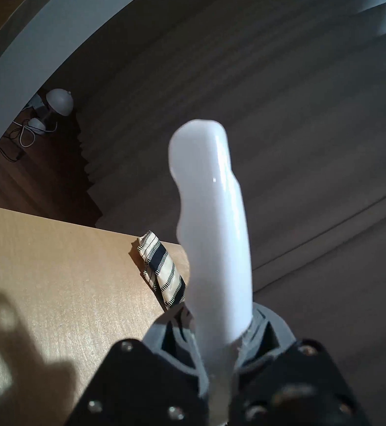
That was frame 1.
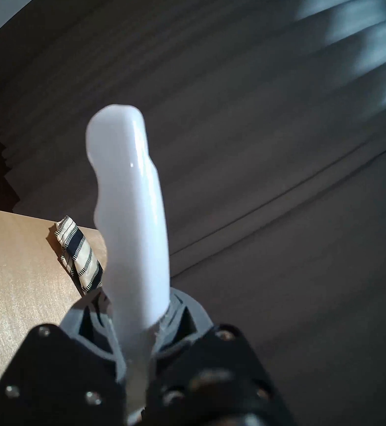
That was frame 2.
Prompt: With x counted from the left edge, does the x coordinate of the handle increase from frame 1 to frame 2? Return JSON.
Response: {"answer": "no"}

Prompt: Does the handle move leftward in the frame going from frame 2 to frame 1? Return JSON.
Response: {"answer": "no"}

